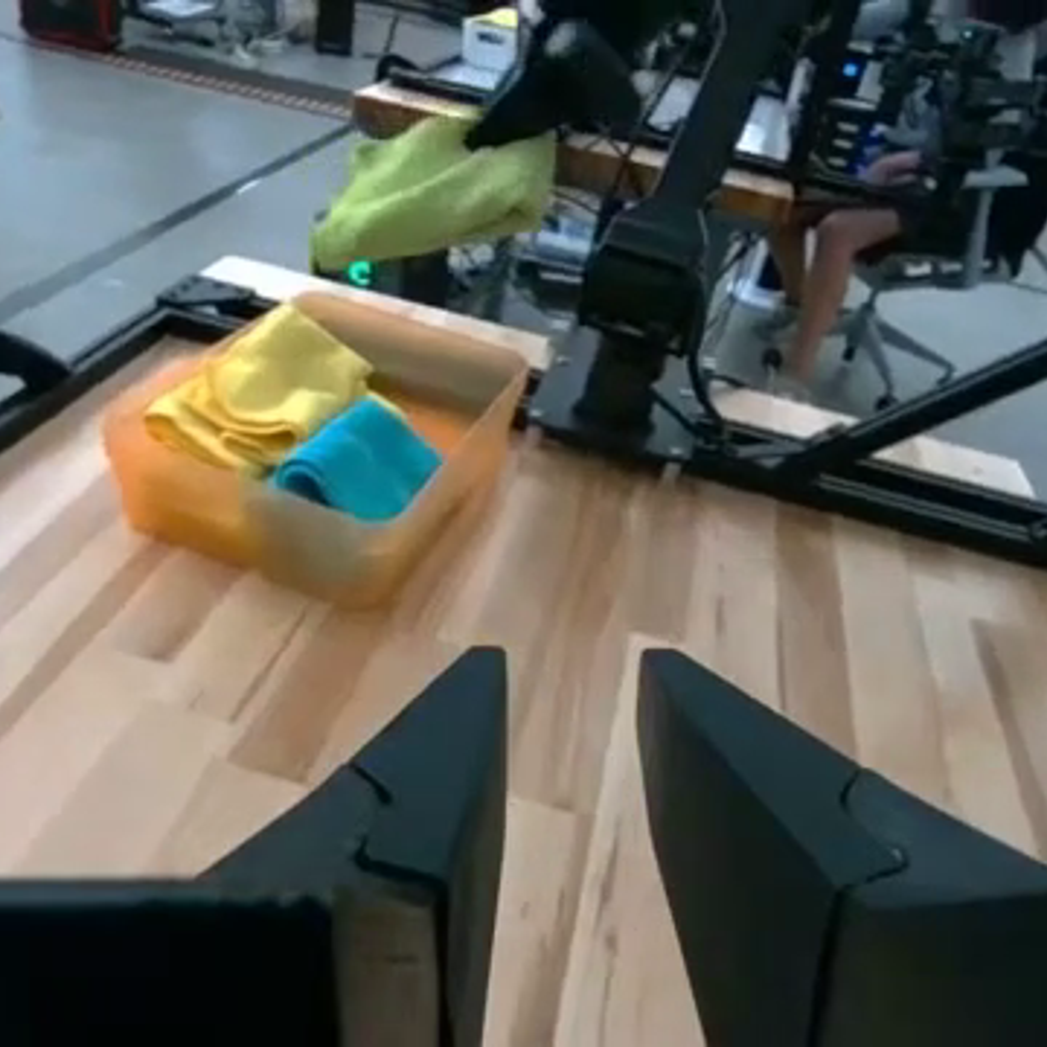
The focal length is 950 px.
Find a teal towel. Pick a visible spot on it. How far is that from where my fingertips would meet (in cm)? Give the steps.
Where the fingertips would meet: pixel (588, 698), depth ≈ 11.0 cm
Teal towel: pixel (362, 466), depth ≈ 54.3 cm
Forward = object depth - fingertip depth = 54.3 - 11.0 = 43.3 cm
Right of the fingertips ≈ -9.0 cm
Down from the fingertips ≈ -5.8 cm
Distance = √(forward² + right² + down²) = √(43.3² + (-9.0)² + (-5.8)²) = 44.6 cm
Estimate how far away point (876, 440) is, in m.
0.687
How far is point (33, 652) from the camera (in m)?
0.470
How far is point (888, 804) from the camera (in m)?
0.069
